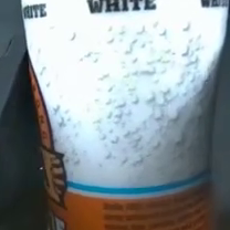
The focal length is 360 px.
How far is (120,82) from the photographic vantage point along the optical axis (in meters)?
0.068

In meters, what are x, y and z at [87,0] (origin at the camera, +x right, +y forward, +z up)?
(-0.005, 0.066, 0.021)

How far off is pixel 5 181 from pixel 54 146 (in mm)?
13

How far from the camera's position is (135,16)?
6.5 cm

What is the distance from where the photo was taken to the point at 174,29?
0.216 feet

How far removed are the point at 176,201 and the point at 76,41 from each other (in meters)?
0.039

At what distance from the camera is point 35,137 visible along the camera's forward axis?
0.085m

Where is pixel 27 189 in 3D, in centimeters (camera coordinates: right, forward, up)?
(-2.0, 8.0, -1.7)

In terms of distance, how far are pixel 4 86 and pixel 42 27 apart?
0.59 inches

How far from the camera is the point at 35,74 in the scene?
0.252ft

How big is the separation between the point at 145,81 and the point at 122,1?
0.015m

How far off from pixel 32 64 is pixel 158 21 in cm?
2.9

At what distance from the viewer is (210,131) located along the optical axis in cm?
7.4

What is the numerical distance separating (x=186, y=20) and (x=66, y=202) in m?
0.046

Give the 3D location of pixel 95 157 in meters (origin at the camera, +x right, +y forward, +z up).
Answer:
(-0.004, 0.073, -0.009)

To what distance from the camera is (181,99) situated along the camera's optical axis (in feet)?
0.226

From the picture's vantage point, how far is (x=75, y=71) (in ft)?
0.229

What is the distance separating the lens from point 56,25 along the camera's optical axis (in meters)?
0.069
